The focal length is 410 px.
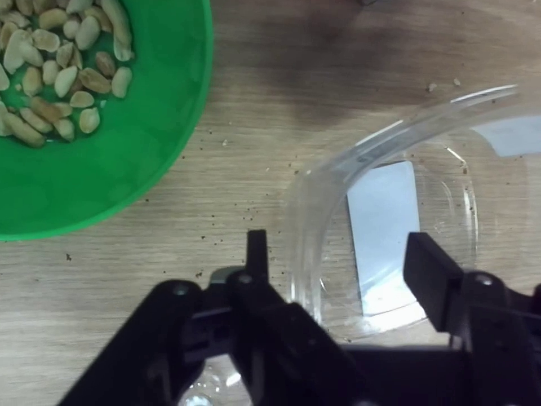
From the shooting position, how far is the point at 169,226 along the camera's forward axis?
0.23m

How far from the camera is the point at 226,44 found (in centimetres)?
22.2

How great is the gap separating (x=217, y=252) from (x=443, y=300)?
14.0cm

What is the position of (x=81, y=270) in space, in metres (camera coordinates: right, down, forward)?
(-0.105, 0.038, 0.229)

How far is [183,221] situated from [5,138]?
96mm

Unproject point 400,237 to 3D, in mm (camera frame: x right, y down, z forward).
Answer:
(85, 23, 272)

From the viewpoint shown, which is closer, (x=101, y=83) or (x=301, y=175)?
(x=101, y=83)

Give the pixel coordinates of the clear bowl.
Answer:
(455, 214)

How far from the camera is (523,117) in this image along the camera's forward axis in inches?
10.60

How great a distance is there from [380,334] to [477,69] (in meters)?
0.18

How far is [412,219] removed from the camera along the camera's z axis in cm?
27.1

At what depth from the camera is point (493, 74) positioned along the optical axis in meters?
0.26

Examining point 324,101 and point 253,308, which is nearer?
point 253,308

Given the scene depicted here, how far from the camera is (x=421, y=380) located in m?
0.09

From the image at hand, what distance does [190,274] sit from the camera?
0.24m

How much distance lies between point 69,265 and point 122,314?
4.1cm

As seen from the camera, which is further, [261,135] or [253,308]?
[261,135]

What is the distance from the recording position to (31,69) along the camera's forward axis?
0.631 feet
